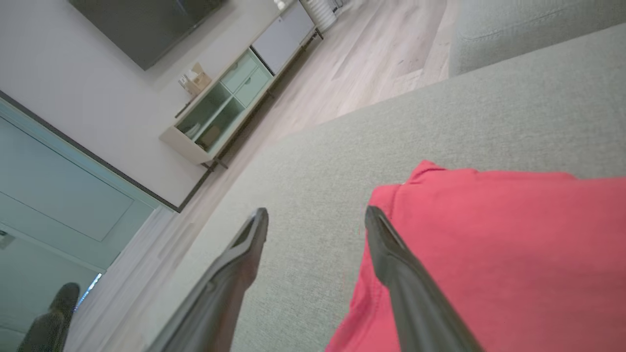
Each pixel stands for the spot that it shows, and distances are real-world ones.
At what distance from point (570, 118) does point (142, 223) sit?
114.84 inches

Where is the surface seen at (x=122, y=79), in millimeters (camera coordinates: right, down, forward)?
(-1444, -872, 1763)

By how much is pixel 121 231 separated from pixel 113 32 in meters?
1.678

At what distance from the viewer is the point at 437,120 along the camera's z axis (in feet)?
0.797

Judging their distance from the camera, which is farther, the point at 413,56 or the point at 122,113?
the point at 122,113

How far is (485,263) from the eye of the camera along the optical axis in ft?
0.355

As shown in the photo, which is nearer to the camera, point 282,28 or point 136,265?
point 136,265

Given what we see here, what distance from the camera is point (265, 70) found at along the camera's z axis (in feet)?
7.153

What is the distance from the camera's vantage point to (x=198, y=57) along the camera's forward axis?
210.2cm

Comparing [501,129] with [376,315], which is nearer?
[376,315]

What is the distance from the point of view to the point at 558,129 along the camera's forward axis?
0.156 metres

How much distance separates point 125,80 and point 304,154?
2.136 metres

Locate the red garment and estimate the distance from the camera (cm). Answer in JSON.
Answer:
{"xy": [508, 254], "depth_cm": 10.2}

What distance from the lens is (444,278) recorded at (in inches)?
4.69

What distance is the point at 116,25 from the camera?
1663 mm

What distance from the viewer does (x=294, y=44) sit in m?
2.401

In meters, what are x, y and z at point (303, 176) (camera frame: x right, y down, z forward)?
(-0.014, -0.027, 0.341)

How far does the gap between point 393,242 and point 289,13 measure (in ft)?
9.627
